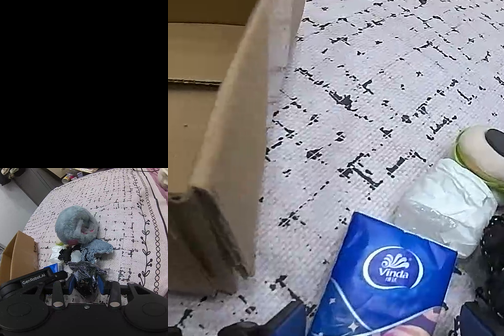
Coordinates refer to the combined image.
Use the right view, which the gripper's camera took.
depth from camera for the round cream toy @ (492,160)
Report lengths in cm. 17.5
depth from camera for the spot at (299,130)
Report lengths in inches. 8.1
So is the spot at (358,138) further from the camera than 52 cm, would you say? No
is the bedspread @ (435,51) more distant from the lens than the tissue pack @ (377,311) Yes
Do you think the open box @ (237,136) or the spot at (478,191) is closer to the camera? open box @ (237,136)
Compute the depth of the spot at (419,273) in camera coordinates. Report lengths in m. 0.137
